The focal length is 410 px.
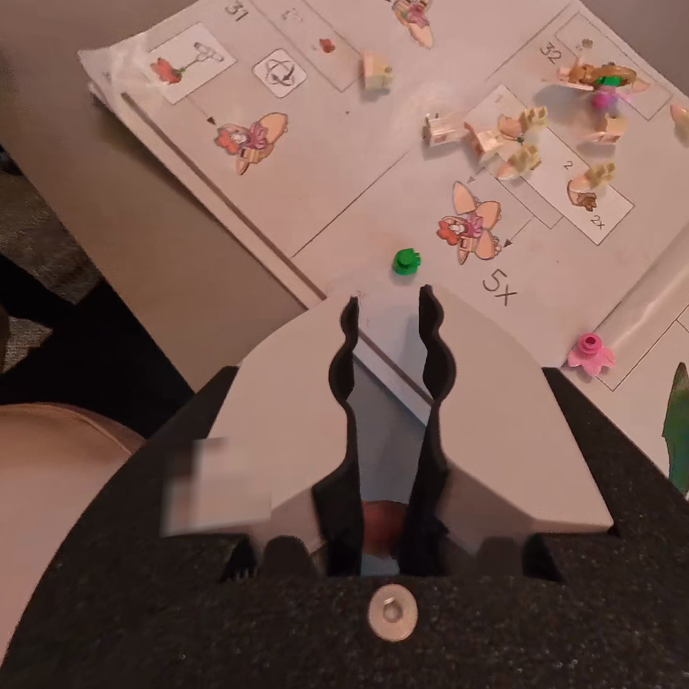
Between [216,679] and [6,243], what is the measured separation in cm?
108.3

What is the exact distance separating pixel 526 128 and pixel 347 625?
0.564 feet

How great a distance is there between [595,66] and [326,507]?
0.202m

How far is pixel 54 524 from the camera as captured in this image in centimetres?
19.0

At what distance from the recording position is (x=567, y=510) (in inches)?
2.43

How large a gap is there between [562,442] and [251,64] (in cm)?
17.4

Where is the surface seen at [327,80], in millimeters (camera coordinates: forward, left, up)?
(161, 5, 105)

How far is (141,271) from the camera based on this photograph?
0.157 metres

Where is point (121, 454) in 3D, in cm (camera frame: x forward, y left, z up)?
(22.7, 10.9, -5.4)

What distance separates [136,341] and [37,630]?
0.255m

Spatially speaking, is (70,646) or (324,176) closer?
(70,646)

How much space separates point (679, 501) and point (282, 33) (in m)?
0.197

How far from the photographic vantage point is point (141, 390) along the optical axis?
0.285m

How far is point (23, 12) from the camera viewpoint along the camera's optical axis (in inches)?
6.59

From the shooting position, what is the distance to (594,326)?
0.147m

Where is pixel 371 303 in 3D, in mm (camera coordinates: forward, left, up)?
(152, -12, 16)

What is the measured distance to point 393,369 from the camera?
0.492ft

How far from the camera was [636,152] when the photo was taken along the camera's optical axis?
153mm

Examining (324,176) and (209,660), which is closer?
(209,660)

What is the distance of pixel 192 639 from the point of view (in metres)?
0.051
